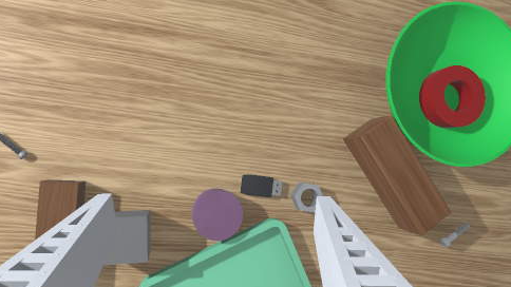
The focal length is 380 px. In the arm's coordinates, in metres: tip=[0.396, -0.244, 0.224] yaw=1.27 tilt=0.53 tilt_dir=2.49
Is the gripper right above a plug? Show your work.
Plug: pixel (260, 186)
Going straight down, the gripper lands at: (190, 178)
Error right in the picture ≈ 0.064 m
Error up in the picture ≈ -0.007 m
Picture right, in the arm's axes = (cos(yaw), sin(yaw)) = (cos(1.27), sin(1.27)) = (0.296, 0.955)
Picture up, in the arm's axes = (-sin(yaw), cos(yaw)) = (-0.955, 0.296)
Move = error right * picture right + error up * picture up = 0.064 * (0.296, 0.955) + (-0.007) * (-0.955, 0.296) = (0.026, 0.059) m
Target = tip + move = (0.396, -0.244) + (0.026, 0.059) = (0.422, -0.185) m
Distance to move = sqrt(0.026^2 + 0.059^2) = 0.064 m
Lined up (within 0.02 m)? 0.064 >= 0.02, so no
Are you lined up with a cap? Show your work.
Cap: pixel (216, 214)
Going straight down, the gripper lands at: (190, 178)
Error right in the picture ≈ 0.022 m
Error up in the picture ≈ -0.031 m
Picture right, in the arm's axes = (cos(yaw), sin(yaw)) = (cos(1.27), sin(1.27)) = (0.296, 0.955)
Picture up, in the arm's axes = (-sin(yaw), cos(yaw)) = (-0.955, 0.296)
Move = error right * picture right + error up * picture up = 0.022 * (0.296, 0.955) + (-0.031) * (-0.955, 0.296) = (0.036, 0.012) m
Target = tip + move = (0.396, -0.244) + (0.036, 0.012) = (0.432, -0.232) m
Distance to move = sqrt(0.036^2 + 0.012^2) = 0.038 m
Lined up (within 0.02 m)? 0.038 >= 0.02, so no
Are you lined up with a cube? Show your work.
Cube: pixel (131, 238)
Going straight down, the gripper lands at: (190, 178)
Error right in the picture ≈ -0.047 m
Error up in the picture ≈ -0.046 m
Picture right, in the arm's axes = (cos(yaw), sin(yaw)) = (cos(1.27), sin(1.27)) = (0.296, 0.955)
Picture up, in the arm's axes = (-sin(yaw), cos(yaw)) = (-0.955, 0.296)
Move = error right * picture right + error up * picture up = -0.047 * (0.296, 0.955) + (-0.046) * (-0.955, 0.296) = (0.030, -0.059) m
Target = tip + move = (0.396, -0.244) + (0.030, -0.059) = (0.426, -0.303) m
Distance to move = sqrt(0.030^2 + (-0.059)^2) = 0.066 m
Lined up (within 0.02 m)? 0.066 >= 0.02, so no
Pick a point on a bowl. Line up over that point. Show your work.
Bowl: pixel (476, 51)
Going straight down, the gripper lands at: (190, 178)
Error right in the picture ≈ 0.293 m
Error up in the picture ≈ 0.133 m
Picture right, in the arm's axes = (cos(yaw), sin(yaw)) = (cos(1.27), sin(1.27)) = (0.296, 0.955)
Picture up, in the arm's axes = (-sin(yaw), cos(yaw)) = (-0.955, 0.296)
Move = error right * picture right + error up * picture up = 0.293 * (0.296, 0.955) + 0.133 * (-0.955, 0.296) = (-0.040, 0.319) m
Target = tip + move = (0.396, -0.244) + (-0.040, 0.319) = (0.356, 0.075) m
Distance to move = sqrt((-0.040)^2 + 0.319^2) = 0.321 m
Lined up to begin with (within 0.02 m)? 0.321 >= 0.02, so no
